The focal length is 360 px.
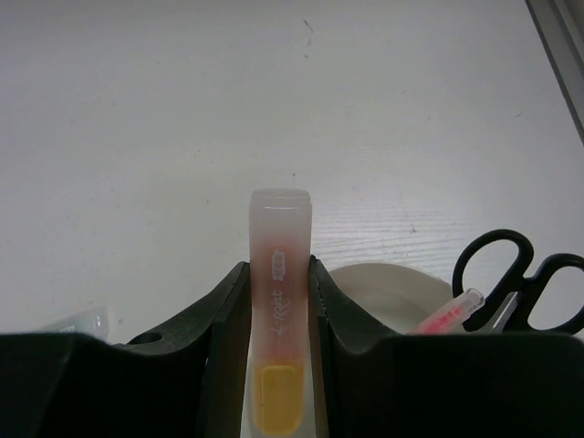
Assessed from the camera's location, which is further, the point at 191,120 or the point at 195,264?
the point at 191,120

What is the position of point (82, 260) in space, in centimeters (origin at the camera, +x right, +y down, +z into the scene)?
(-19.6, 3.6, 33.1)

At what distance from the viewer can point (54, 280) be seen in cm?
32.6

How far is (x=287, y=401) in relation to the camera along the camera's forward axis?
15.5 cm

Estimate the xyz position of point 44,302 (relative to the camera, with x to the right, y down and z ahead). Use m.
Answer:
(-0.223, 0.072, 0.319)

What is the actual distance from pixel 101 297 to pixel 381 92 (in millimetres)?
340

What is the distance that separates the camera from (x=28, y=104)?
40.6cm

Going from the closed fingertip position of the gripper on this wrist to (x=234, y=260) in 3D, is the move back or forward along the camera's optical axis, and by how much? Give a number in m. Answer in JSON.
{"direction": "forward", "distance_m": 0.174}

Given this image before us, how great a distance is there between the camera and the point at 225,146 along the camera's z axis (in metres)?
0.368

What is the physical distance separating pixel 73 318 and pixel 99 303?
24 mm

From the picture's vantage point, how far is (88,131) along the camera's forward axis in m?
0.386

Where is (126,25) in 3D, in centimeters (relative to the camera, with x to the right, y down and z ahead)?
(-20.9, -24.5, 44.4)

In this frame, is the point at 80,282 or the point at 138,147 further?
the point at 138,147

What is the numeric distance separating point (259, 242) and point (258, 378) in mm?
62

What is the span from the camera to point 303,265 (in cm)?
13.6

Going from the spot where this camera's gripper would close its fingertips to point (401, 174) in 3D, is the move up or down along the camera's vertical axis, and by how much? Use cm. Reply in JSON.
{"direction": "up", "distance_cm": 6.4}

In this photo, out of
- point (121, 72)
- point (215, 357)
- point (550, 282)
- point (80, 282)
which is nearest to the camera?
point (215, 357)

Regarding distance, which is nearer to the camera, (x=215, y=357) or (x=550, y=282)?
(x=215, y=357)

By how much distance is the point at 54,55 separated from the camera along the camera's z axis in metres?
0.432

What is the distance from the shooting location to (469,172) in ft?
1.121

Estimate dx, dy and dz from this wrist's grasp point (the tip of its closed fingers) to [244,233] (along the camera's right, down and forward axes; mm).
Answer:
(-41, -8, 183)

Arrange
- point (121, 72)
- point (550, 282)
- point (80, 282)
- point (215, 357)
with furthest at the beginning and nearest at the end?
1. point (121, 72)
2. point (80, 282)
3. point (550, 282)
4. point (215, 357)

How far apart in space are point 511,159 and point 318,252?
0.685 ft

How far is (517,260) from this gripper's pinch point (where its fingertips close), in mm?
120

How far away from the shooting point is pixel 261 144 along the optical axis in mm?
367

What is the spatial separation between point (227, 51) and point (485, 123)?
0.963ft

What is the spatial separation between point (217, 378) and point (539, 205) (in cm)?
34.9
